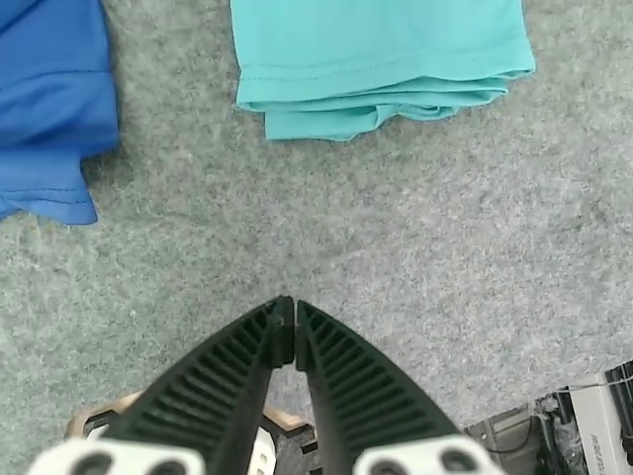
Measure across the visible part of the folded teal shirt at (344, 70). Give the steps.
Real span ≈ 14.7 cm
Edges: (240, 70), (533, 70)
Span in pixels = 533 - 240 = 293 px
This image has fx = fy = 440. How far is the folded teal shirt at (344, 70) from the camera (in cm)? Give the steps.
Distance = focal length * real span / span in pixels = 440 * 14.7 / 293 = 22.1 cm
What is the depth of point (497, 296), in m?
0.28
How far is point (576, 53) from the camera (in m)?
0.26
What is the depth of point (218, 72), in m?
0.23
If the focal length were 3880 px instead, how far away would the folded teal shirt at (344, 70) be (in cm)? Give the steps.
Distance = focal length * real span / span in pixels = 3880 * 14.7 / 293 = 194.7 cm
